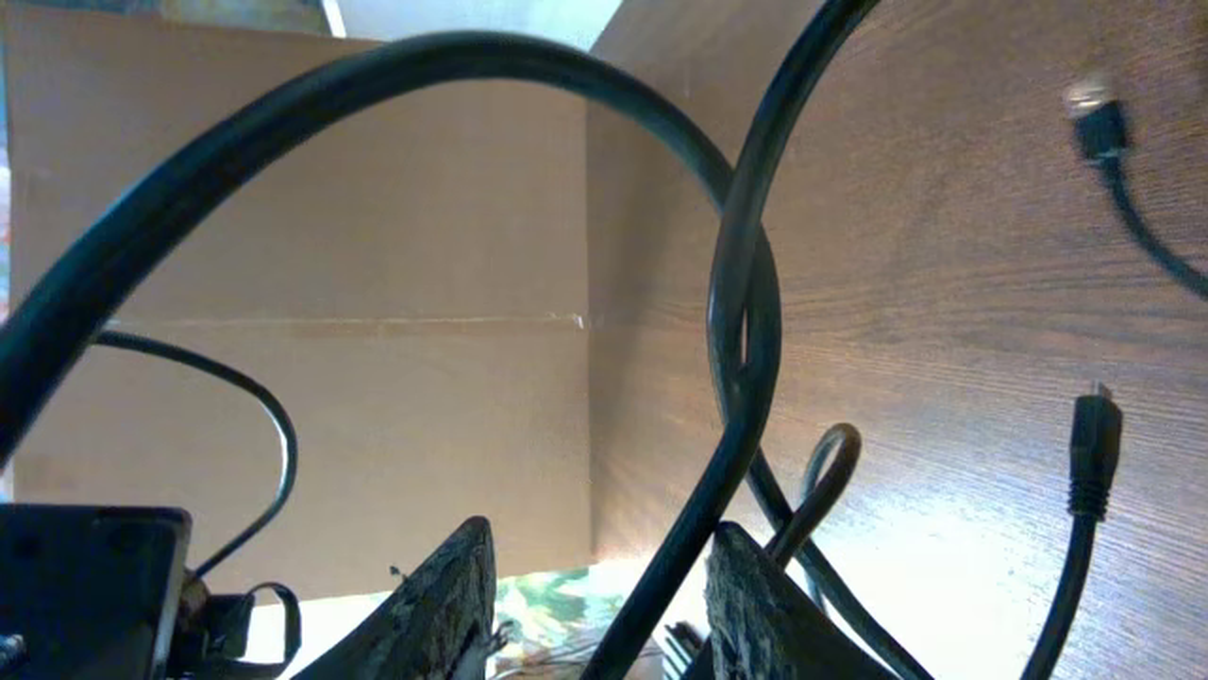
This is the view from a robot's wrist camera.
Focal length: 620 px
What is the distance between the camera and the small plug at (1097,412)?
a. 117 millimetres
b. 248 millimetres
b.
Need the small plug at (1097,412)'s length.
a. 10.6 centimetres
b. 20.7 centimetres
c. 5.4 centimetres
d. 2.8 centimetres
c.
